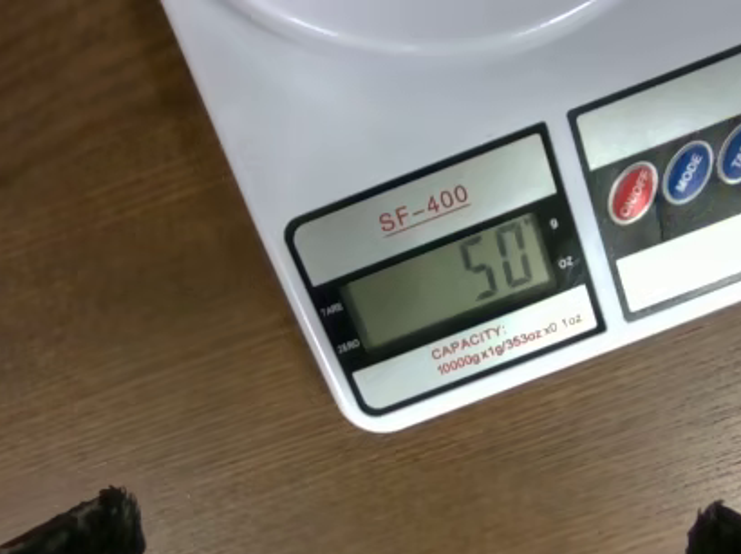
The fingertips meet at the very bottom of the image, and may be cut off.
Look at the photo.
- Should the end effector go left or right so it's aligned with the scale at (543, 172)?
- Right
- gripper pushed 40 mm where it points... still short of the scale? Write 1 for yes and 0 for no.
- 1
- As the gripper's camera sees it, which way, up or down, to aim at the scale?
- Up
